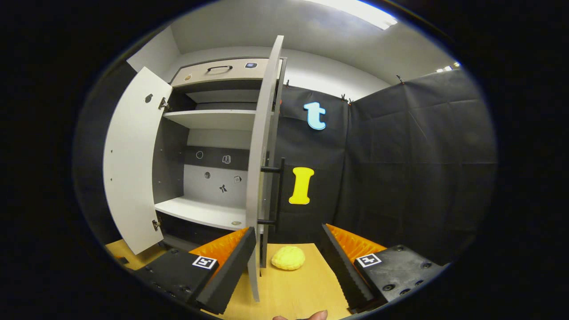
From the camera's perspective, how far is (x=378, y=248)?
0.072 meters

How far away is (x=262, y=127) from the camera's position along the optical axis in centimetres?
18.9

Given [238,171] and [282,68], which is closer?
[282,68]

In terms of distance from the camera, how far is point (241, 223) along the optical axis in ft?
1.592

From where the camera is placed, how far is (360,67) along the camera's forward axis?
2.396m

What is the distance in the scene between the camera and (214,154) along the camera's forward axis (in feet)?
2.320

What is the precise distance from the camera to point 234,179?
0.722 m

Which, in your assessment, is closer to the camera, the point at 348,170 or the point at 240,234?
the point at 240,234

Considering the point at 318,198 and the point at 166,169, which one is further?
the point at 318,198

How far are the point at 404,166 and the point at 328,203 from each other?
0.666 metres

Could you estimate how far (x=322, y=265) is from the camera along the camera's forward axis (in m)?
0.566

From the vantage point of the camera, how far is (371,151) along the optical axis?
0.864 m

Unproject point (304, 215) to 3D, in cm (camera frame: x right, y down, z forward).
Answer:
(14.6, 46.2, 103.1)

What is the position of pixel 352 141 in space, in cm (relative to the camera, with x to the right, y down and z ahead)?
(55.4, -20.9, 106.8)

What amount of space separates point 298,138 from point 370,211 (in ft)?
2.603

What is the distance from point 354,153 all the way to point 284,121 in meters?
0.618

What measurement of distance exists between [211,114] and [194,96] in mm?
304

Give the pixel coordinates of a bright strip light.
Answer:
[360,11]
